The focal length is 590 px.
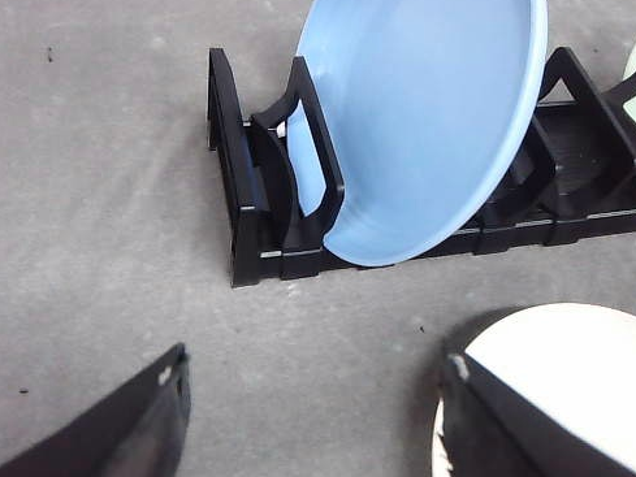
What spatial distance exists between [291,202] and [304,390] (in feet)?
0.366

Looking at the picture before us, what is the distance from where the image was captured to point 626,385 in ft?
1.179

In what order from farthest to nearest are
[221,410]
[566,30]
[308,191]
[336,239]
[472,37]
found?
[566,30] > [308,191] > [336,239] > [221,410] > [472,37]

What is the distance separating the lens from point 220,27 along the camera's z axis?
484mm

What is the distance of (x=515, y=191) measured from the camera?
37.9 centimetres

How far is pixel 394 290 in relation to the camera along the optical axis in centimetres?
37.4

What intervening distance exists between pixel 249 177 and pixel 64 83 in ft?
0.677

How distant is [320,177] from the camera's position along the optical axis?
381 mm

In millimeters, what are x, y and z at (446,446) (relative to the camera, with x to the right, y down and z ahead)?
(26, 42, 121)

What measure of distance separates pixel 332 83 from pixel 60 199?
19.0 centimetres

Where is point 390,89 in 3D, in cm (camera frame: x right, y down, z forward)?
(4.4, -9.0, 35.1)

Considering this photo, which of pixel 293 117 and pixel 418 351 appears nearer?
pixel 418 351

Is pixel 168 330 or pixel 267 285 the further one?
pixel 267 285

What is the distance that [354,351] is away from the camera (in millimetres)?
346

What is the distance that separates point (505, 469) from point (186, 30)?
457 millimetres

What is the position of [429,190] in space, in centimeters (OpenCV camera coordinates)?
(5.9, -2.5, 31.1)

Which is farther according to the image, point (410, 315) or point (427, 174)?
point (410, 315)

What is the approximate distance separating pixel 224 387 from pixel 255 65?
26.1 centimetres

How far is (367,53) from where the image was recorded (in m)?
0.372

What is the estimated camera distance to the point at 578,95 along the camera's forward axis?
0.401 metres

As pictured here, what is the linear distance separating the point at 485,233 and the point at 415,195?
0.082 m

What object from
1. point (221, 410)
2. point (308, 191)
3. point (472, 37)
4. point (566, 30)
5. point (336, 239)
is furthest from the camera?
point (566, 30)

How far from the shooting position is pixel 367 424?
325 mm
